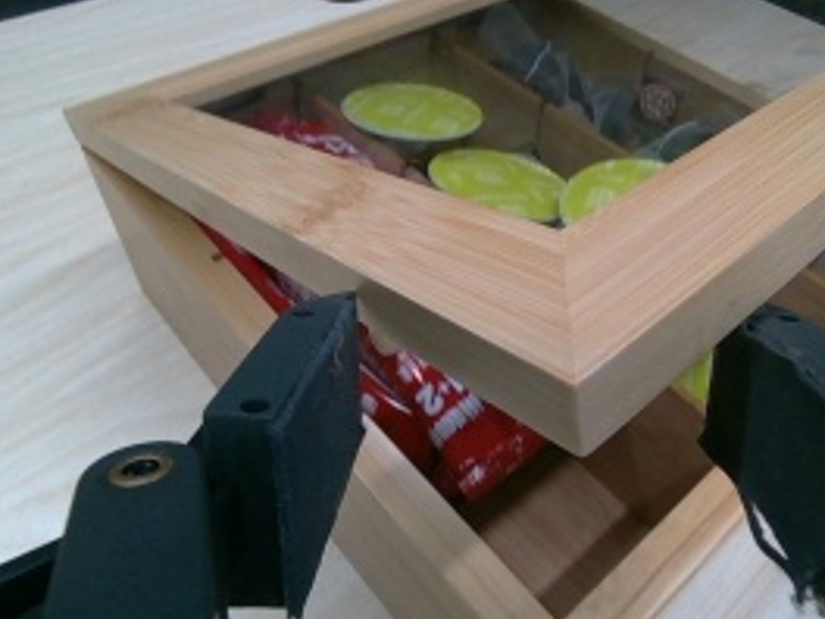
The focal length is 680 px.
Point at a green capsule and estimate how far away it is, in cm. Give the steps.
Pixel: (407, 110)
Edge pixels: (349, 97), (476, 129)
Size in pixels = sqrt((476 - 349)**2 + (129 - 97)**2) = 131 px
Real size ~ 5.0 cm
Distance = focal length * real size / size in pixels = 680 * 5.0 / 131 = 26.0 cm
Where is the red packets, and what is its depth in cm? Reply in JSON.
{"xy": [445, 407], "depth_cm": 16.5}
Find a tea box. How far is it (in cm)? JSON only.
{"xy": [445, 561], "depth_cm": 14.3}
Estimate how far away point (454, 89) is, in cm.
27.2
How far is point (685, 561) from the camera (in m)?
0.147
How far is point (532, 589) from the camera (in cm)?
20.8
